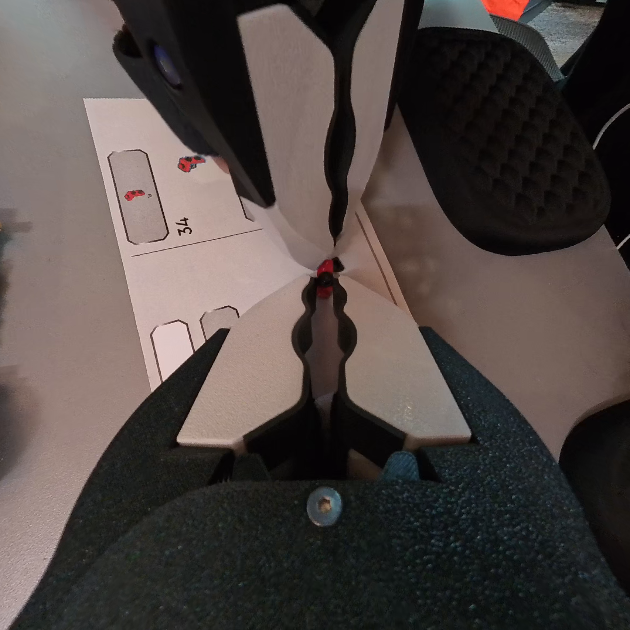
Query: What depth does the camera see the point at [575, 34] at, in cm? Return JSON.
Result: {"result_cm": 151.0}
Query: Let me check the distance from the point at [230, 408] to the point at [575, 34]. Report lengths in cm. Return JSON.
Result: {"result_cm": 259.0}
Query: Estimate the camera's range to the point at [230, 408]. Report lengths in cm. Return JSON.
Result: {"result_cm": 7.3}
